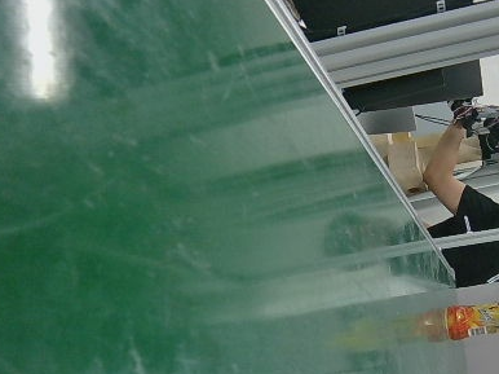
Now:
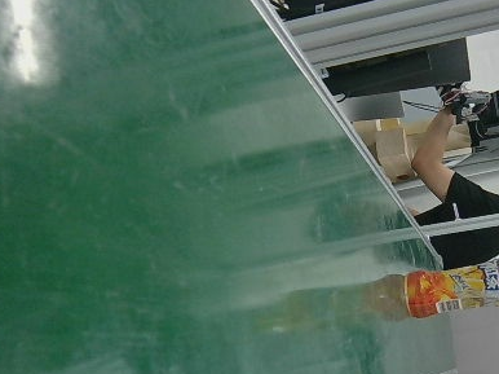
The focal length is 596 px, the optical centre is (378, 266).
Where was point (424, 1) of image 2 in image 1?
[443, 25]
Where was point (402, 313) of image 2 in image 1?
[415, 326]
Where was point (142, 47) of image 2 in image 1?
[194, 83]
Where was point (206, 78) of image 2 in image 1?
[246, 108]
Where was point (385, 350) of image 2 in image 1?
[403, 363]
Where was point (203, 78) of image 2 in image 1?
[244, 108]
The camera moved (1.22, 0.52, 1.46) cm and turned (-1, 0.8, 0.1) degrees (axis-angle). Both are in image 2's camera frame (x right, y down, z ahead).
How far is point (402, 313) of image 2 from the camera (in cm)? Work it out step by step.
In image 1: (415, 326)
Lens distortion: small
Corrected for the turn = (415, 326) rotated by (1, -0.8, -0.1) degrees = (407, 315)
Disparity in x = 407 − 402 = 5 px, too small to triangulate
Depth by eye ≈ 83.7 cm
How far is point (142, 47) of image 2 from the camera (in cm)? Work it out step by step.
In image 1: (194, 83)
Lens distortion: small
Corrected for the turn = (194, 83) rotated by (1, -0.8, -0.1) degrees = (183, 71)
Disparity in x = 183 − 142 = 41 px
Pixels from centre = 183 − 378 = -195 px
Depth = (focal length × move right − pixels from centre × move ahead) / disparity = (596 × 1.22 − (-195) × 1.46) / 41 = (727.12 − (-284.7)) / 41 = 1011.82 / 41 = 24.7 cm
